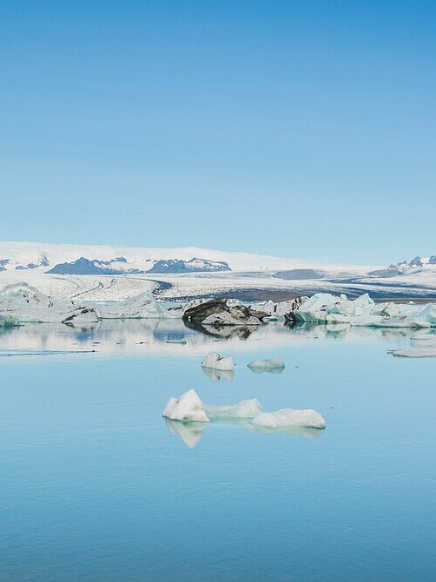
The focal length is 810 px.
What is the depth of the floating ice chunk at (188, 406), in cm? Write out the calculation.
Edges: (162, 414), (206, 414)
Physical size ≈ 37.3 cm
Apparent size = 206 − 162 = 44 px
Depth = focal length × physical size ÷ apparent size = 810 × 37.3 ÷ 44 = 686.7 cm
